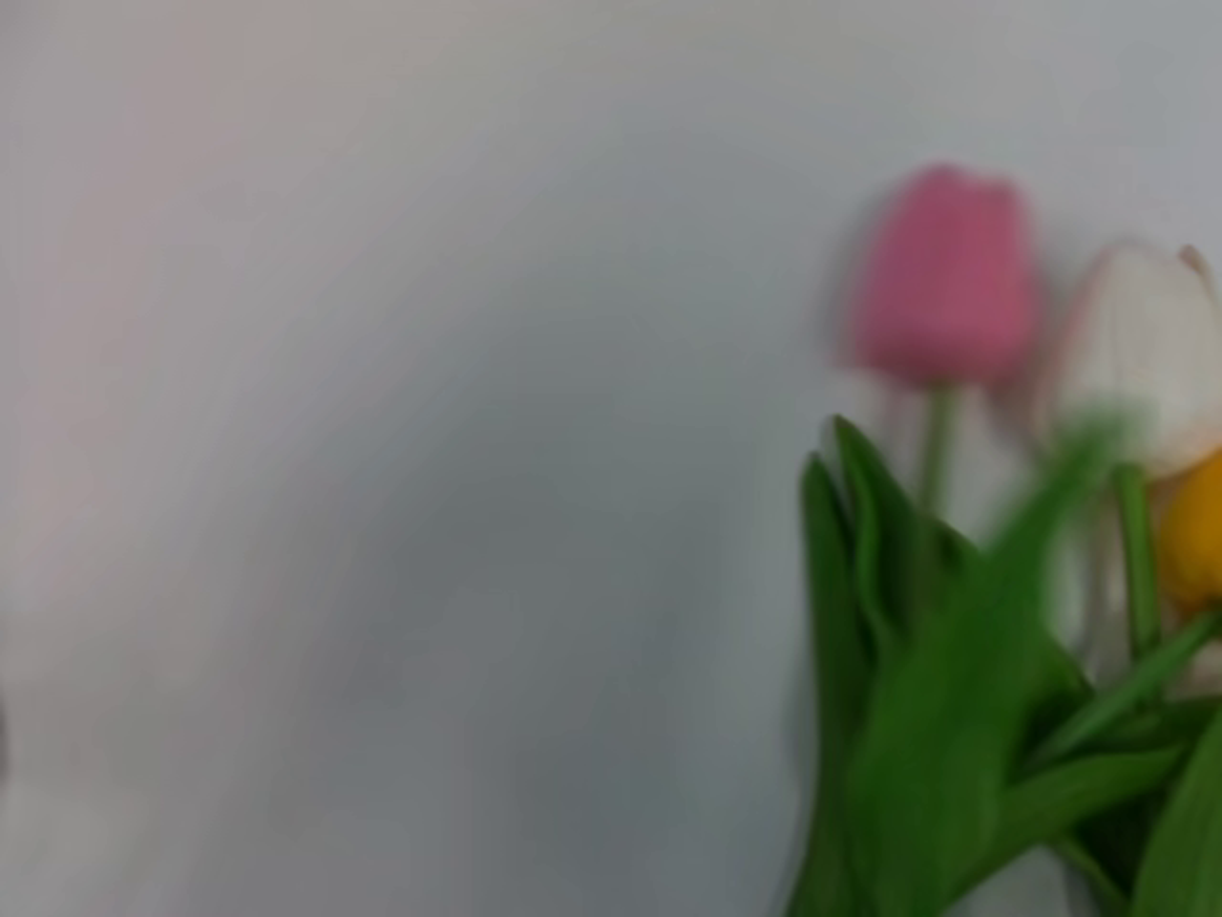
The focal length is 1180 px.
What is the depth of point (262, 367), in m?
0.271
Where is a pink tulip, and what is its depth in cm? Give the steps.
Position in the image: (951, 281)
Edge pixels: (853, 315), (1022, 361)
Size in pixels = √((1022 − 853)² + (361 − 315)²) = 175 px
Actual size ≈ 3.7 cm
Distance = focal length × actual size ÷ size in pixels = 1180 × 3.7 ÷ 175 = 24.9 cm
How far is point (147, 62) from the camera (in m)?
0.293
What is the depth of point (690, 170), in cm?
28.1
